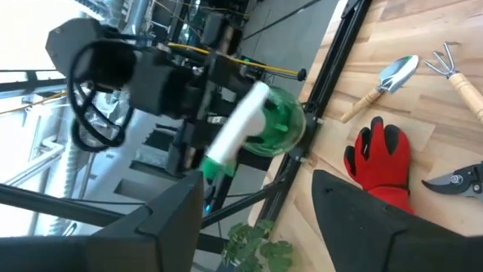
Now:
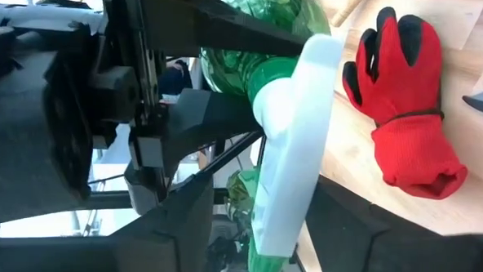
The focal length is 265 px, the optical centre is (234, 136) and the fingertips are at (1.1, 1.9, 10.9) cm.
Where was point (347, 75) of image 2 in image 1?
[347, 154]
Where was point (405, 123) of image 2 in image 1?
[384, 190]
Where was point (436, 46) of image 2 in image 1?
[407, 147]
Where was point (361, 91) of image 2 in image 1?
[356, 165]
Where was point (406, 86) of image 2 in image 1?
[387, 167]
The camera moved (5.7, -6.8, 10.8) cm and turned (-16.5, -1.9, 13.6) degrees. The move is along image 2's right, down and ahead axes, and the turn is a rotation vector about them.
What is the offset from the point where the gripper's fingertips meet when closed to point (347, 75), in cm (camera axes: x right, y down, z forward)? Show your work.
In image 1: (347, 154)
Lens distortion: small
Corrected for the turn = (347, 154) rotated by (16.5, 1.9, -13.6) degrees = (354, 47)
Shift in y = 47 - 75 = -28 px
Pixels from centre = 47 - 136 = -89 px
Depth = (focal length × move down - pixels from centre × move ahead) / shift = (265 × (-6.8) - (-89) × 10.8) / (-28) = (-1802 - (-961.2)) / (-28) = -840.8 / (-28) = 30.0 cm
Right of the camera = (x - centre x) × depth / focal length = (347 - 234) × 30.0 / 265 = 12.8 cm
Down from the camera = (y - centre y) × depth / focal length = (75 - 136) × 30.0 / 265 = -6.9 cm
From the fingertips = (right, down, depth) - fingertips = (12.8, -6.9, 30.0) - (1.1, 1.9, 10.9) = (11.7, -8.8, 19.1) cm
Would the fingertips close on that exact spot? no
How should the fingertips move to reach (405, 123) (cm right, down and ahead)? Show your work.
In image 1: (384, 190)
Lens distortion: small
Corrected for the turn = (384, 190) rotated by (16.5, 1.9, -13.6) degrees = (396, 75)
Shift in y = 75 - 123 = -48 px
Pixels from centre = 75 - 136 = -61 px
Depth = (focal length × move down - pixels from centre × move ahead) / shift = (265 × (-6.8) - (-61) × 10.8) / (-48) = (-1802 - (-658.8)) / (-48) = -1143.2 / (-48) = 23.8 cm
Right of the camera ≈ 15.6 cm
Down from the camera ≈ -1.2 cm
From the fingertips = (right, down, depth) - fingertips = (15.6, -1.2, 23.8) - (1.1, 1.9, 10.9) = (14.5, -3.1, 12.9) cm
Would the fingertips close on that exact spot? no
